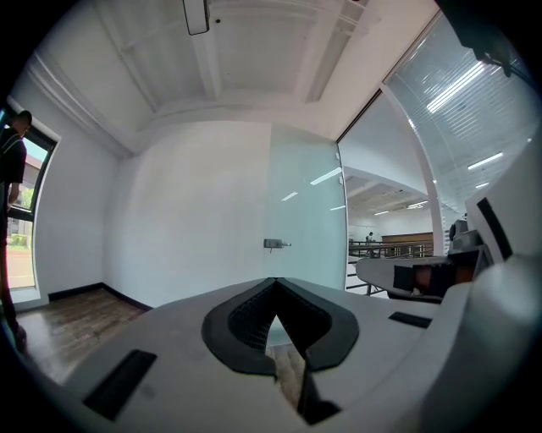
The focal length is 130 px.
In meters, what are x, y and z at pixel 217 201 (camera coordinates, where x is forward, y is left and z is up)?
(1.244, 0.568, 0.146)

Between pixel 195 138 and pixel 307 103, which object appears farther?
pixel 307 103

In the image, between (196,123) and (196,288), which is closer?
(196,288)

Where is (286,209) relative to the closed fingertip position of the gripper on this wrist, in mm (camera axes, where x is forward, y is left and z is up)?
(1087, -122, 116)

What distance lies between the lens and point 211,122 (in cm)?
139.7

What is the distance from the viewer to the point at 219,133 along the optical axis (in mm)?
1379

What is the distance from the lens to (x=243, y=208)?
1267 millimetres

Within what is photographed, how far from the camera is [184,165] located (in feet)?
4.134

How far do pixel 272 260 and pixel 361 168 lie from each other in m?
1.927

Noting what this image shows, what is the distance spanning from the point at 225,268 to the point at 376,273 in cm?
126.4

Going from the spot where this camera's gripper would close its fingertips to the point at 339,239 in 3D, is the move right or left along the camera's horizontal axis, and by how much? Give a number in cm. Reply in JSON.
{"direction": "right", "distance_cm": 68.6}

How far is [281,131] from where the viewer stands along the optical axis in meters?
1.333

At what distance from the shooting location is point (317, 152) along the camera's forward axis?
1.366 m

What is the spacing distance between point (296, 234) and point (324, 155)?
1.006m

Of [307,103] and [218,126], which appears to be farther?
[307,103]

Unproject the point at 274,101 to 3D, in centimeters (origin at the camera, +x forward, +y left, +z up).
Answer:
(173.1, -3.3, 194.2)

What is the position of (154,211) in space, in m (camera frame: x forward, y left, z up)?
(1.136, 1.326, 0.055)

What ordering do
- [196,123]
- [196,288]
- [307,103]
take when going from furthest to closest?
1. [307,103]
2. [196,123]
3. [196,288]

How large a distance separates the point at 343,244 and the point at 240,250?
1068 mm

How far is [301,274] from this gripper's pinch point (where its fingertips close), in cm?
115.8

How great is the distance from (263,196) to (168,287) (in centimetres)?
141.7

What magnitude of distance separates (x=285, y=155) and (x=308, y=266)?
1162 millimetres

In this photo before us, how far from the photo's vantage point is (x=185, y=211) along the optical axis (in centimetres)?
118.6

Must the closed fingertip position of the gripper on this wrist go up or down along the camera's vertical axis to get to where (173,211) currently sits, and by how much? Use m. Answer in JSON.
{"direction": "up", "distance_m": 0.097}

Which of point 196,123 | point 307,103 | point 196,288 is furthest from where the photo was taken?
point 307,103

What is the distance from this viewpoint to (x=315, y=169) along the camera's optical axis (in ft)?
4.333

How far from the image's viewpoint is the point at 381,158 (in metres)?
1.911
